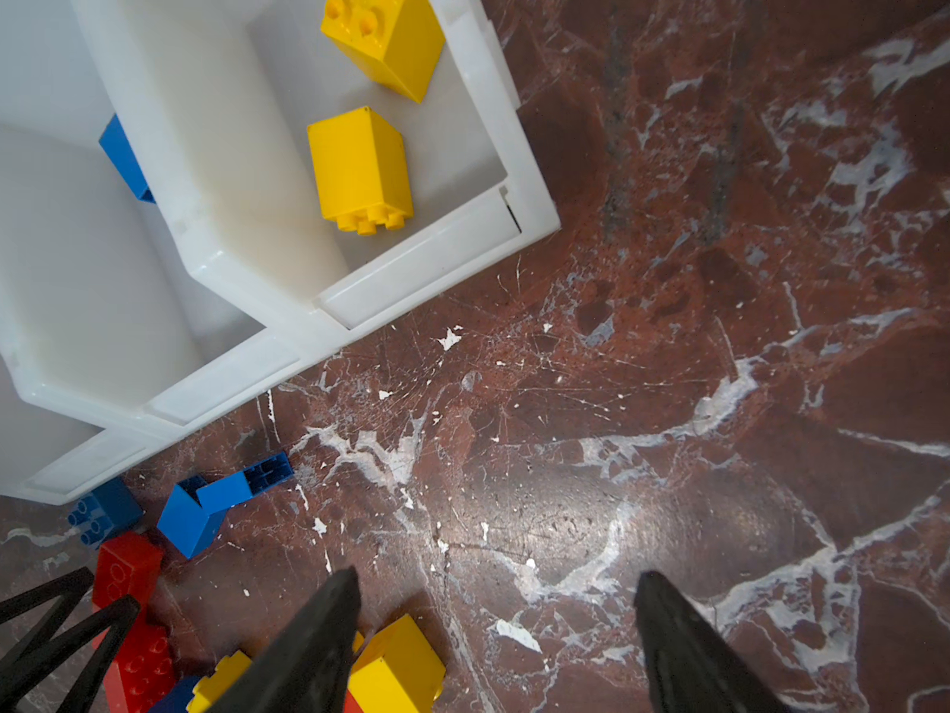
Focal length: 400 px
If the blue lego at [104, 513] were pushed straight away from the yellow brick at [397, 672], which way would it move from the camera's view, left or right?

left

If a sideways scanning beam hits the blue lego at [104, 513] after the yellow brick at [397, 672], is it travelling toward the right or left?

left

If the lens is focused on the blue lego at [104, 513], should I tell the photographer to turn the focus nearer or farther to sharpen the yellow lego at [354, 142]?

nearer

